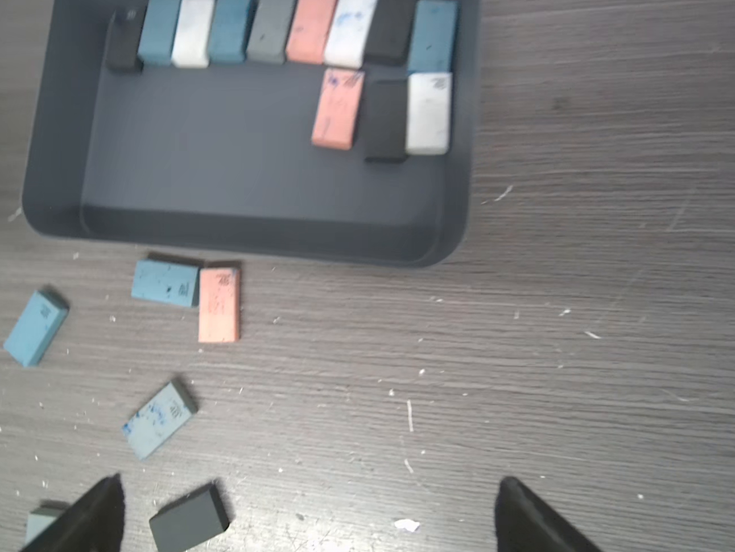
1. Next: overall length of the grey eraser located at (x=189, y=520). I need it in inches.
1.8 inches.
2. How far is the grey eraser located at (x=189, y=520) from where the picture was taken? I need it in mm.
231 millimeters.
